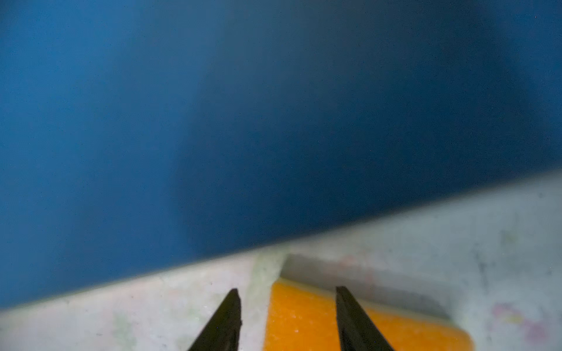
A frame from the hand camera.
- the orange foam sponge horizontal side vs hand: Right.
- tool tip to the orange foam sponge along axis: 0.4 inches.
